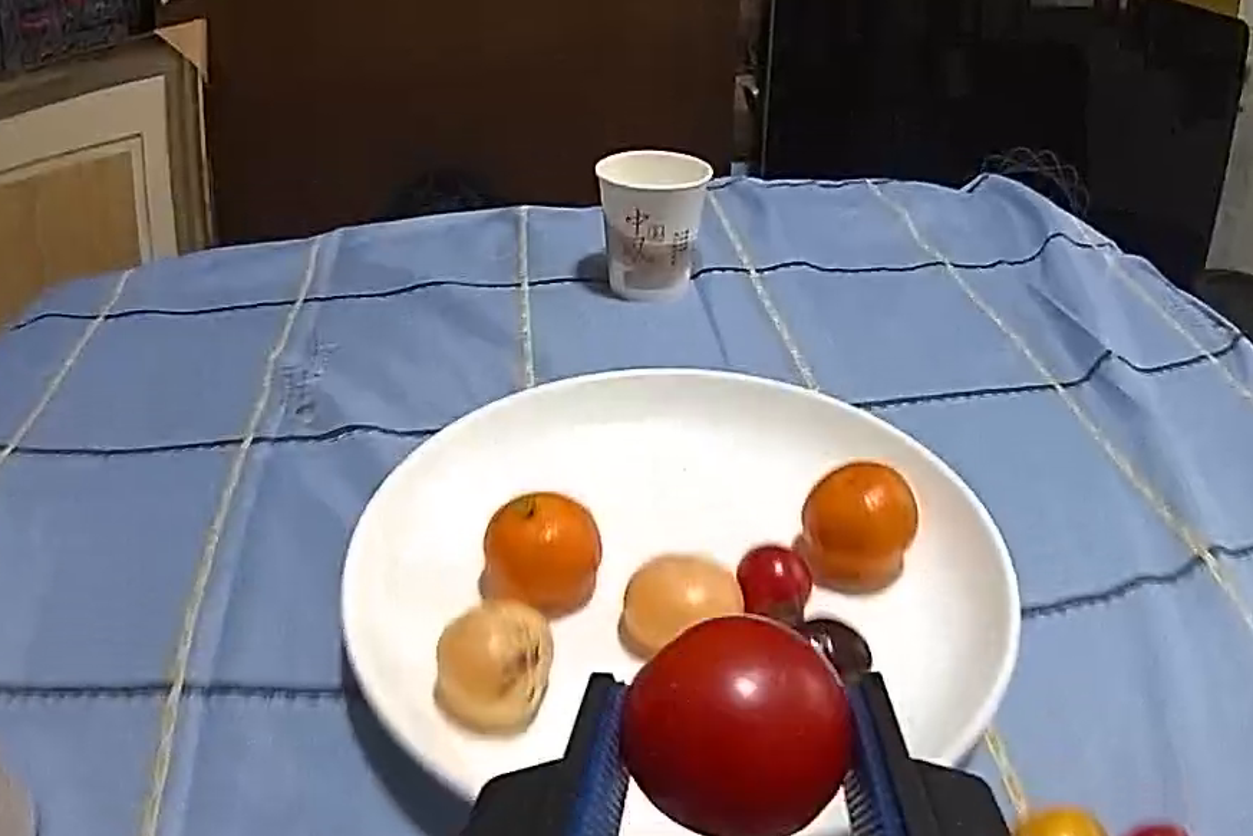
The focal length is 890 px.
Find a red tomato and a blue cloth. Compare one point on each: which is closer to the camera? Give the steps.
Red tomato: pixel (739, 746), depth: about 10.3 cm
Blue cloth: pixel (172, 543), depth: about 35.3 cm
Compare the depths: 10.3 < 35.3
Closer: red tomato
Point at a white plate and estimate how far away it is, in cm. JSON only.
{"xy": [675, 435], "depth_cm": 42.4}
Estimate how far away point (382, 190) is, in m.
1.210
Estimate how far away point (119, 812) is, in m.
0.248
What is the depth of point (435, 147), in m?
1.208
